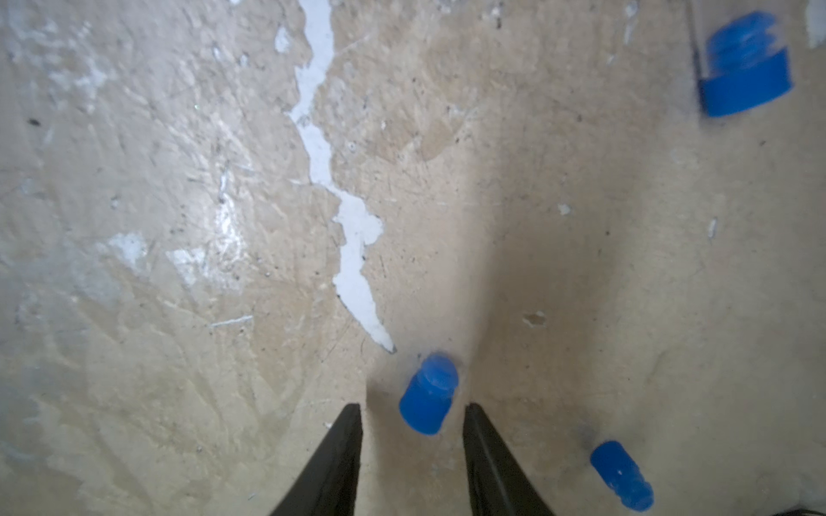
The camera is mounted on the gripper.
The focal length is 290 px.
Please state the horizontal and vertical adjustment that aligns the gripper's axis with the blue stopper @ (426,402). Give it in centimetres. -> right: 0.4 centimeters; up: 0.4 centimeters
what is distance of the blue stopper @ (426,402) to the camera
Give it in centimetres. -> 9.6 centimeters
